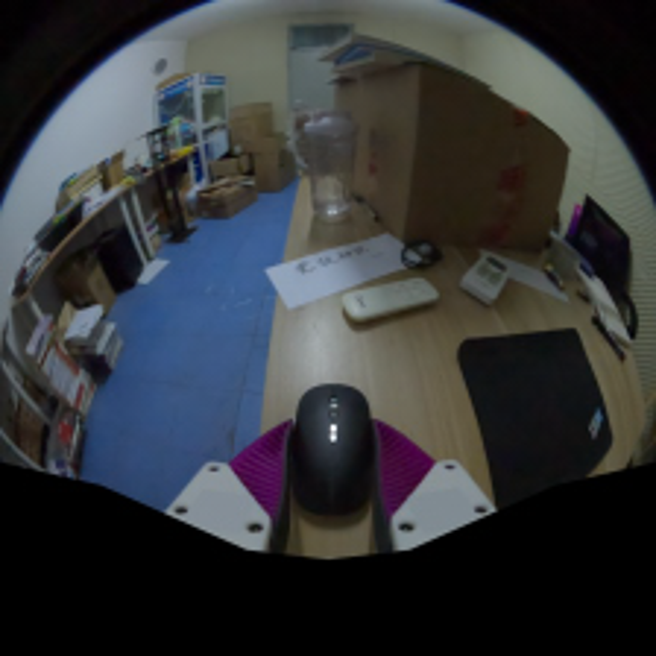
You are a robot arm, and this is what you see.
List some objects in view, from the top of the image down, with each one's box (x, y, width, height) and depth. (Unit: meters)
large cardboard box: [228, 102, 44, 53]; 2.058 m
clear plastic pitcher: [305, 111, 52, 112]; 0.313 m
large cardboard box: [252, 132, 47, 61]; 2.381 m
large cardboard box: [208, 152, 44, 27]; 2.269 m
large cardboard box: [196, 176, 62, 44]; 2.017 m
white paper sheet: [266, 234, 138, 76]; 0.333 m
white paper sheet: [480, 249, 88, 53]; 0.352 m
white calculator: [460, 255, 50, 50]; 0.310 m
white remote control: [343, 278, 96, 44]; 0.286 m

